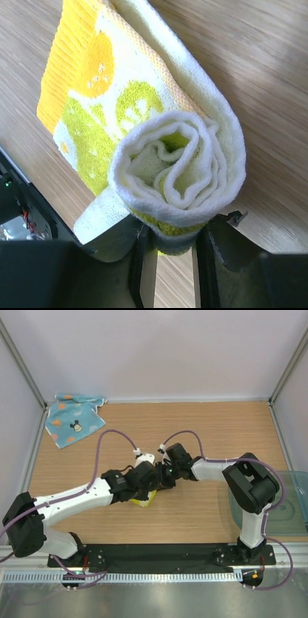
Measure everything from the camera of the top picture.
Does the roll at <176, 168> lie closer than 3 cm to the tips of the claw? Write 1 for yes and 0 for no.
0
